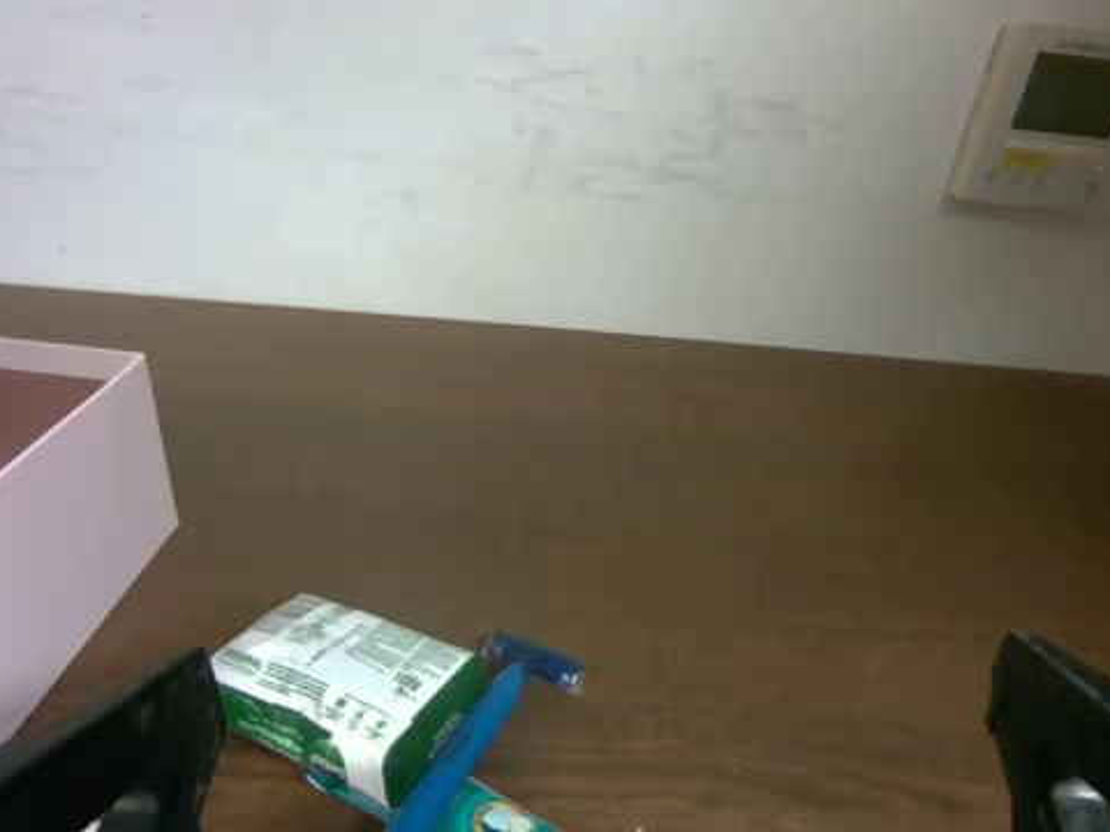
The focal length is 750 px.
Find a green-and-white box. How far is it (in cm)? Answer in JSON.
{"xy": [350, 692], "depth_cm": 24.8}
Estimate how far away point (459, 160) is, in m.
0.559
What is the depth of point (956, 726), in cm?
31.0
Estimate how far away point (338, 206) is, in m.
0.572
